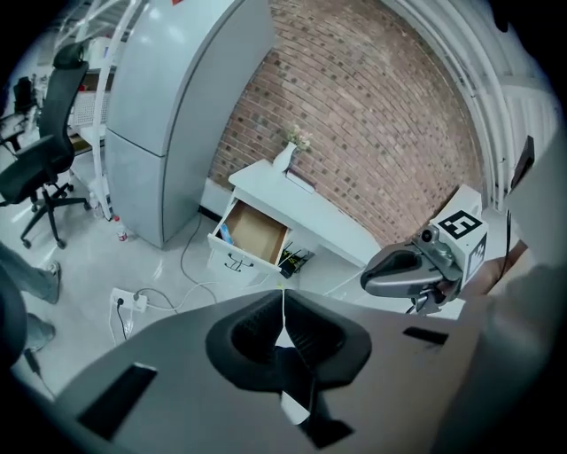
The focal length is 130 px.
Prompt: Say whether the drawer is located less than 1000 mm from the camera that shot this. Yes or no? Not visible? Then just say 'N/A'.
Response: yes

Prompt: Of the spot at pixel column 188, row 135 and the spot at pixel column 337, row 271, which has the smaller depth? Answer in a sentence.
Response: Between the spot at pixel column 188, row 135 and the spot at pixel column 337, row 271, the one more in the foreground is the spot at pixel column 188, row 135.

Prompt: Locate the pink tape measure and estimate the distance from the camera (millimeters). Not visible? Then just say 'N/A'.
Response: N/A

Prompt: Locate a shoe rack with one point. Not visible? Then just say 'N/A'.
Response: N/A

